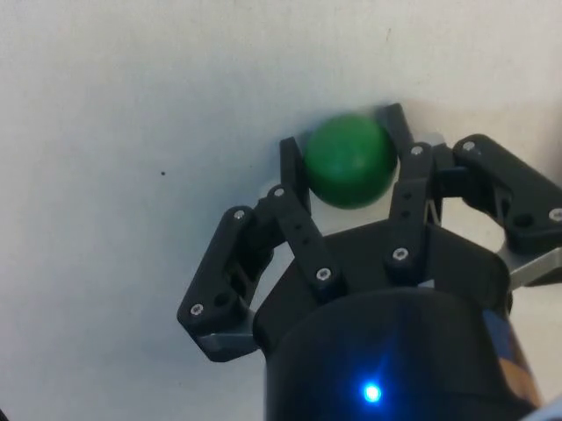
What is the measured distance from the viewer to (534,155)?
0.875 ft

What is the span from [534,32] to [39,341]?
1.159 feet

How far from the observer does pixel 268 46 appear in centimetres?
23.7

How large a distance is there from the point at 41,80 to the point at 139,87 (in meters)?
0.045

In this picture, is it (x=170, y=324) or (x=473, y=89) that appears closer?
(x=473, y=89)

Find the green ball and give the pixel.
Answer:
(350, 161)

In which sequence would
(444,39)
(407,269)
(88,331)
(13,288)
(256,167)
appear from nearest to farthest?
(407,269), (444,39), (256,167), (13,288), (88,331)

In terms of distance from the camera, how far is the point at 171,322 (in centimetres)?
35.8

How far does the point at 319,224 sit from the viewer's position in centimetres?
30.0

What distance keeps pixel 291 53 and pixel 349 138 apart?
4.6cm

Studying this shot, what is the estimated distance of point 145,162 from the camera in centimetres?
27.8

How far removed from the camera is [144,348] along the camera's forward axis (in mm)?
377

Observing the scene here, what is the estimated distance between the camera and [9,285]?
34.1 cm

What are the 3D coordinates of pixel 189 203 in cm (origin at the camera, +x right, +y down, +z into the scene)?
(-5.2, -0.9, 29.4)

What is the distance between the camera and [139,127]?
26.5 cm

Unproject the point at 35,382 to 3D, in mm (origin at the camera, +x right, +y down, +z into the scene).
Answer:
(-187, 123, 408)

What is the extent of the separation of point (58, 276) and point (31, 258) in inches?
0.77
